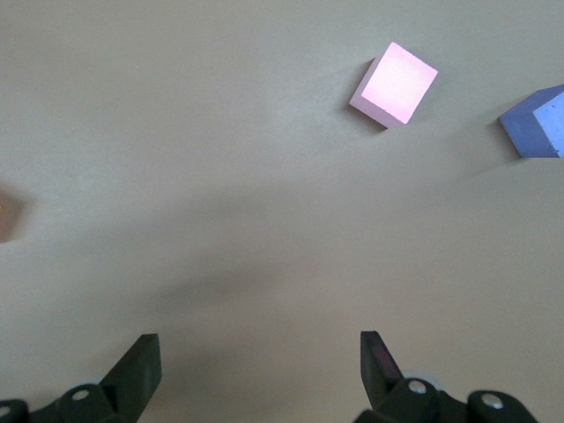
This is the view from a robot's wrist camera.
left/right distance from the fingertips to the pink block at (x=392, y=88)
(a) left by 12.7 cm
(b) right by 12.7 cm
Answer: b
Ignoring left-right and up-down, how far ahead of the fingers along the tool axis is the pink block at (x=392, y=88)?
(a) 21.3 cm
(b) 14.5 cm
Answer: a
As viewed from the wrist camera, by how much is the pink block at (x=392, y=88) above or below the gripper's line?
(a) up by 16.7 cm
(b) down by 16.7 cm
Answer: a
